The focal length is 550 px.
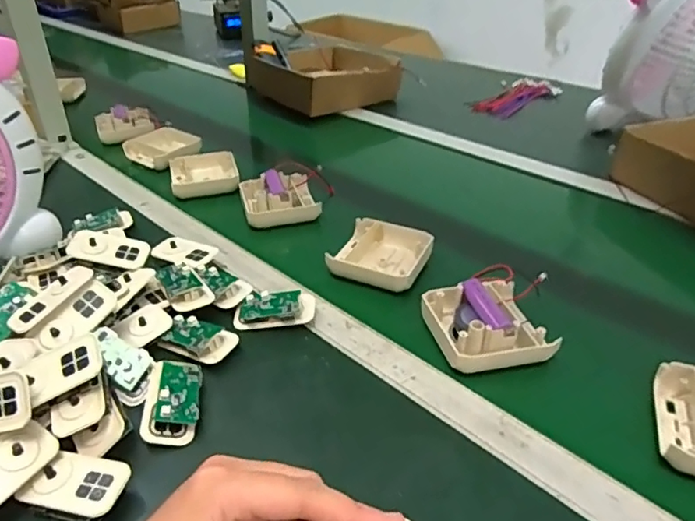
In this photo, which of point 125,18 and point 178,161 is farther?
point 125,18

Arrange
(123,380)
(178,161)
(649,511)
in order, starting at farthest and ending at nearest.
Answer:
(178,161) → (123,380) → (649,511)

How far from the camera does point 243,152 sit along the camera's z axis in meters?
0.990

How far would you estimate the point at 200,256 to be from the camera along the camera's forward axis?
575mm

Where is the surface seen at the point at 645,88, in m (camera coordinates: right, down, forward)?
(0.470, -0.275, 0.930)

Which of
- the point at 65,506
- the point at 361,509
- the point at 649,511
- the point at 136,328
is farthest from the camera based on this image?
the point at 136,328

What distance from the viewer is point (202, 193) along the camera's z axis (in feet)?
2.374

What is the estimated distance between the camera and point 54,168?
31.60 inches

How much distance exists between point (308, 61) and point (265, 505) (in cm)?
100.0

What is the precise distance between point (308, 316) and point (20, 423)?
0.248 metres

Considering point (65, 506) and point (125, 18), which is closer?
point (65, 506)

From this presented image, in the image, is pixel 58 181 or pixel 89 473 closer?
pixel 89 473

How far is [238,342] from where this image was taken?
0.480 m

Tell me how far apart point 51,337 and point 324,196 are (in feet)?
1.418

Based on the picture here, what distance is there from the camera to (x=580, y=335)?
647mm

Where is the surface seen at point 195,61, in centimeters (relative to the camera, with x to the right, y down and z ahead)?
(-36.7, -48.2, 129.6)

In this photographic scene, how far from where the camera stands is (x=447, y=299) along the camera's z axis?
0.524 meters

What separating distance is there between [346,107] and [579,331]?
0.559 m

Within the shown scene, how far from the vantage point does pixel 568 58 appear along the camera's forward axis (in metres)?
2.187

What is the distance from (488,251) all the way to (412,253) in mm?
103

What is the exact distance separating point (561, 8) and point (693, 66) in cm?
147.4

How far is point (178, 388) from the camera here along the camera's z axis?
0.426 meters

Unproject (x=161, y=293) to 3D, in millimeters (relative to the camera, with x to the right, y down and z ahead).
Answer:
(-182, 33, 523)
